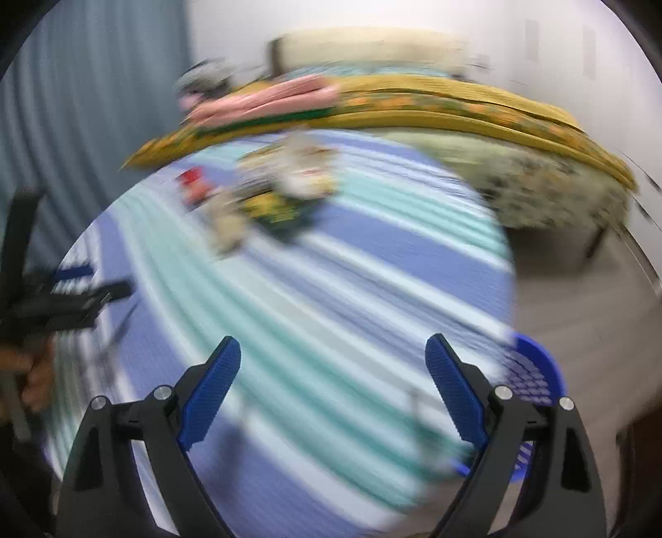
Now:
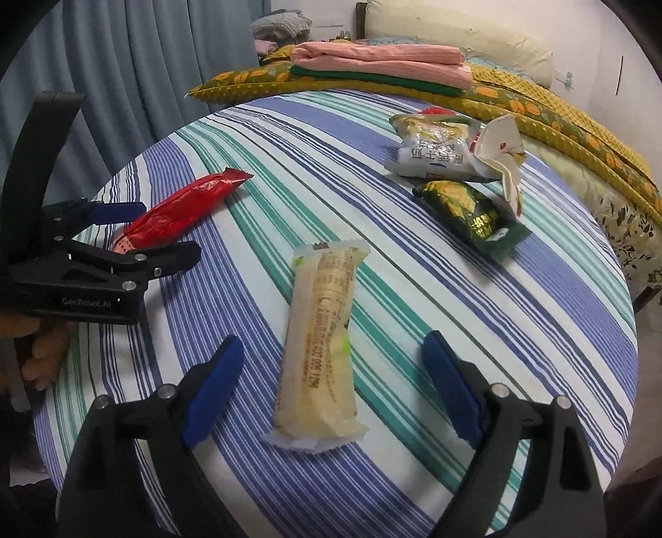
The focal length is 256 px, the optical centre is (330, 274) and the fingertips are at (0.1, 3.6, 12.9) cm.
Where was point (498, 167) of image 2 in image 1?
[284, 170]
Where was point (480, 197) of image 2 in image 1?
[281, 196]
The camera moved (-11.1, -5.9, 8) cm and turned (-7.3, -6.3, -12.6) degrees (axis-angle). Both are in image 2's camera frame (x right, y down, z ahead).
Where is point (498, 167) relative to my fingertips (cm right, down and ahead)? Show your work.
Same point in image 1: (284, 170)
Lens distortion: too large to triangulate
Depth by eye ≈ 13.5 cm
Right of the camera ≈ 11.4 cm
Down from the camera ≈ -7.3 cm
Offset = (right, down, depth) - fingertips = (11.4, -7.3, 13.5) - (0.1, 3.6, 12.9) = (11.3, -10.9, 0.6) cm
Between the fingers? no
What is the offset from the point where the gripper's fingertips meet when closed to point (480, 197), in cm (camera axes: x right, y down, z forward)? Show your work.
Same point in image 1: (281, 196)
Lens distortion: too large to triangulate
Depth by eye ≈ 15.6 cm
Right of the camera ≈ 10.9 cm
Down from the camera ≈ -5.6 cm
Offset = (right, down, depth) - fingertips = (10.9, -5.6, 15.6) - (0.1, 3.6, 12.9) = (10.8, -9.2, 2.7) cm
Between the fingers? no
